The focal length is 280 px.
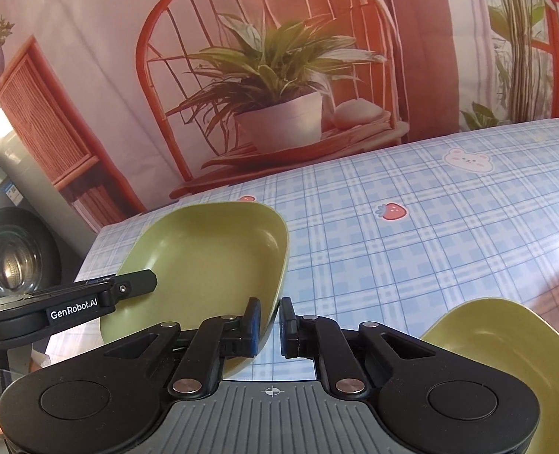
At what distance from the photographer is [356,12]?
0.299m

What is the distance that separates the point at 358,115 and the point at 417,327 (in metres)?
0.361

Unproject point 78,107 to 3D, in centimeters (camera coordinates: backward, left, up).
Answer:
(-36.0, 35.3, 21.8)

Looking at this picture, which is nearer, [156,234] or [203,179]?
[156,234]

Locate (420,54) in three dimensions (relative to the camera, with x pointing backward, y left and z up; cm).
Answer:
(-34.2, -23.0, 28.2)

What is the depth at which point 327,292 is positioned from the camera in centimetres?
22.2

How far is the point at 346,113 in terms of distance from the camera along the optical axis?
0.422m

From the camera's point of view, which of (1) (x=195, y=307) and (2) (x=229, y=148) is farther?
(2) (x=229, y=148)

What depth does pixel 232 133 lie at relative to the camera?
1.442 feet

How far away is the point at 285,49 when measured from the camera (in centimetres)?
34.3

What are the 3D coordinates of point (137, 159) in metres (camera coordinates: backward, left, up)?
(-0.455, 0.261, 0.127)

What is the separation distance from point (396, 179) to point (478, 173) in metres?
0.105

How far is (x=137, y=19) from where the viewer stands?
11.08 inches

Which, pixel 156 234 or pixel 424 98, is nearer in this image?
pixel 156 234

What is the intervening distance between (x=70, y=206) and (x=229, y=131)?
1.395 ft

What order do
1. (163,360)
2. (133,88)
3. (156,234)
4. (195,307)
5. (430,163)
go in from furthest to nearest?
(133,88) → (430,163) → (156,234) → (195,307) → (163,360)

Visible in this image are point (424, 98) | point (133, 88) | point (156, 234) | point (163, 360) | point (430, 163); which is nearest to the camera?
point (163, 360)

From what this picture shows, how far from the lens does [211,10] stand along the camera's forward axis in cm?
29.1

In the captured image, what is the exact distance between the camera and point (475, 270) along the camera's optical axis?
18.5 cm

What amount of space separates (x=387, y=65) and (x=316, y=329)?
1.412 ft

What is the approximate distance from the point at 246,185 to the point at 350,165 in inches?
5.76

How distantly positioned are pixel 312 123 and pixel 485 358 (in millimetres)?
398

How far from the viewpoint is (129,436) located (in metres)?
0.035
